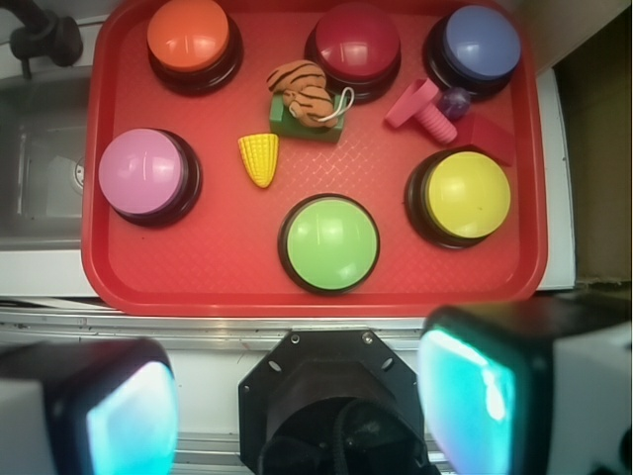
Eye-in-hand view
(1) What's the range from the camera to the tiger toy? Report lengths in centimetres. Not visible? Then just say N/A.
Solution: ~24.4cm
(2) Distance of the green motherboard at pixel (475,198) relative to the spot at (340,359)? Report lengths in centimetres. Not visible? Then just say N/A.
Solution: N/A
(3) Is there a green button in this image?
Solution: Yes
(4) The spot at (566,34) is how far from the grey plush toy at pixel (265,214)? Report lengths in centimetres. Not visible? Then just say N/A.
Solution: N/A
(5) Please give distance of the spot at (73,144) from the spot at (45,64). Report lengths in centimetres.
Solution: ~9.0cm
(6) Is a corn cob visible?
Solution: Yes
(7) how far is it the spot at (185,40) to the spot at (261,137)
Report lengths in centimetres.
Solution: ~10.4cm
